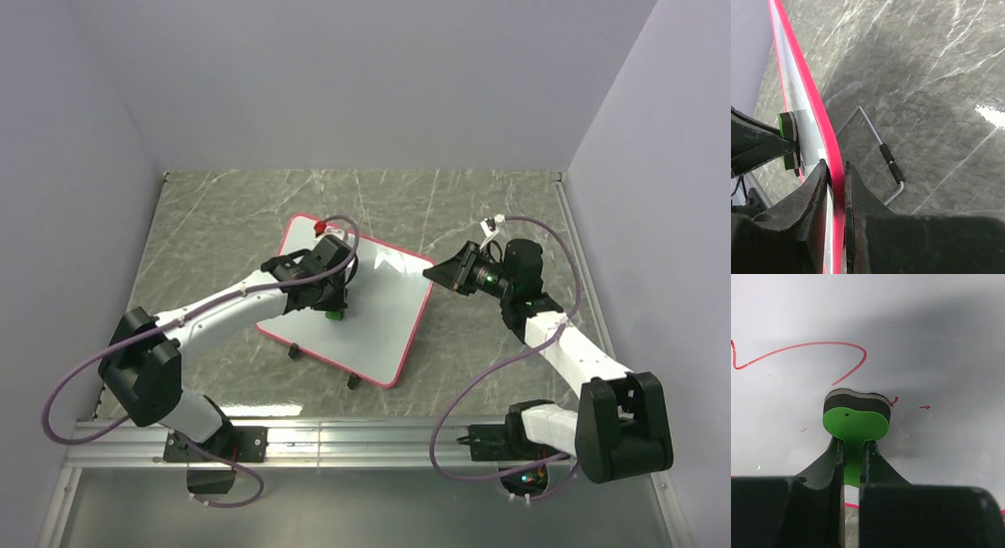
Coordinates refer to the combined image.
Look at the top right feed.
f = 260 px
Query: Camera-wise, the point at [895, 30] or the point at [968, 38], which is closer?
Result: point at [968, 38]
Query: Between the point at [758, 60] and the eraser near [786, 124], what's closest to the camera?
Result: eraser near [786, 124]
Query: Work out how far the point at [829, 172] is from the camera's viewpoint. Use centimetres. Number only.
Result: 13.2
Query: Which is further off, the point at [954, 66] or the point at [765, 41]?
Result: point at [765, 41]
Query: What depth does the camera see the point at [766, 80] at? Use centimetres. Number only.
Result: 72.8
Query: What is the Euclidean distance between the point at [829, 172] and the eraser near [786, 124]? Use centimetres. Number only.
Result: 18.8
